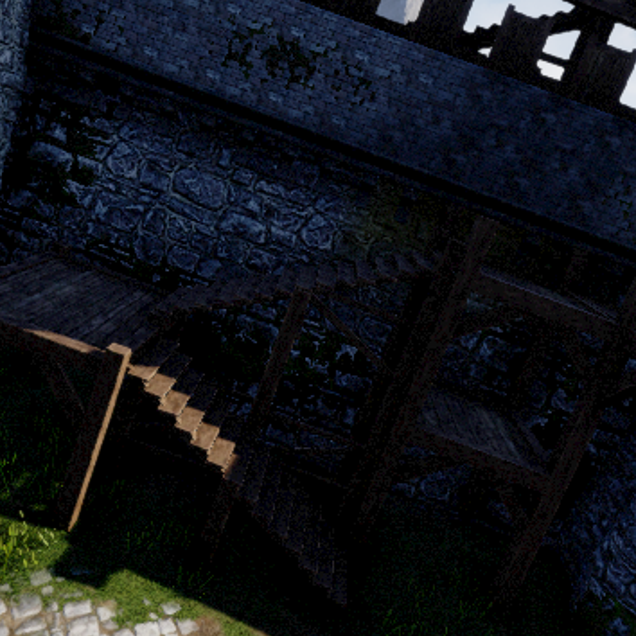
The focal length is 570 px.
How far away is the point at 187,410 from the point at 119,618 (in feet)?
9.96

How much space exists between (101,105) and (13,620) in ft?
33.8

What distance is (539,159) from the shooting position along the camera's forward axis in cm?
1246

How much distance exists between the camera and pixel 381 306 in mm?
14099

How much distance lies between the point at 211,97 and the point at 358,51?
3460mm

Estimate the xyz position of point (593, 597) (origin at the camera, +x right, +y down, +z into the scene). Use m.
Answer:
(5.45, 5.38, 12.42)

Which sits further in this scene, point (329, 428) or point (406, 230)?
point (329, 428)

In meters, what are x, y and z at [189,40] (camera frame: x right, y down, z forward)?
(-2.88, -6.26, 12.05)

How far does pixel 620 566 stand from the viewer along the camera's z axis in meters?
12.0

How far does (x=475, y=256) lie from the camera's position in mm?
10064

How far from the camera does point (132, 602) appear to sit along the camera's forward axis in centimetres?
904

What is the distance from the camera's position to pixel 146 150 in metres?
13.3

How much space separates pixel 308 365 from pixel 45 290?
6.46 meters

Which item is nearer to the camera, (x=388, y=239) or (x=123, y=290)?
(x=123, y=290)

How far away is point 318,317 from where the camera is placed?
14254mm

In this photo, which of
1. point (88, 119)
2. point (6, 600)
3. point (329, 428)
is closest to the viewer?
point (6, 600)

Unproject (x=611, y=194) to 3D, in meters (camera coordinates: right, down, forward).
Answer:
(6.52, -2.82, 12.62)

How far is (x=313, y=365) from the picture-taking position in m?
14.6

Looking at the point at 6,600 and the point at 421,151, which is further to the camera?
the point at 421,151

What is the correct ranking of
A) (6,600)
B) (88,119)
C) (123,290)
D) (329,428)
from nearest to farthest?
(6,600) → (123,290) → (88,119) → (329,428)

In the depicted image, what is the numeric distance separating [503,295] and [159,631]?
746 cm

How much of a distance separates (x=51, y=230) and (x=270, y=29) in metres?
7.24

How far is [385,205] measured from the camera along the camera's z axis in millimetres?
13402
